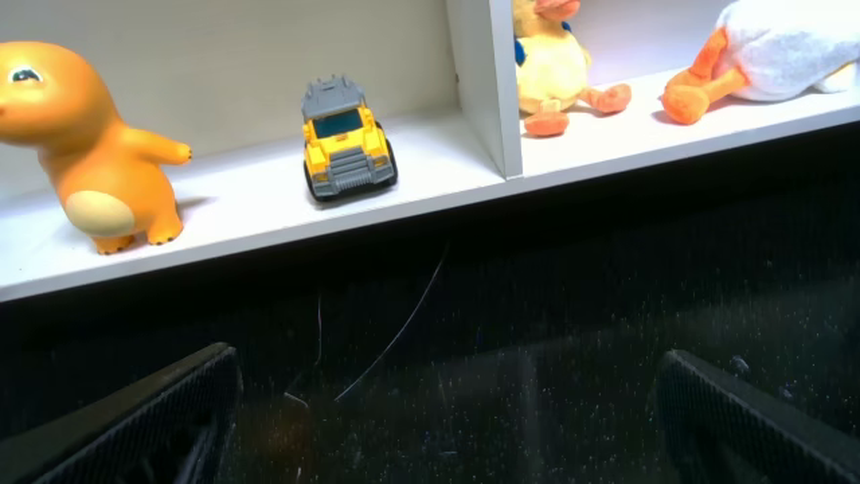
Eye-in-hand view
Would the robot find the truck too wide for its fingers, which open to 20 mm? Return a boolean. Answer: True
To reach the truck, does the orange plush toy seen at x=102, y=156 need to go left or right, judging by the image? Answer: Right.
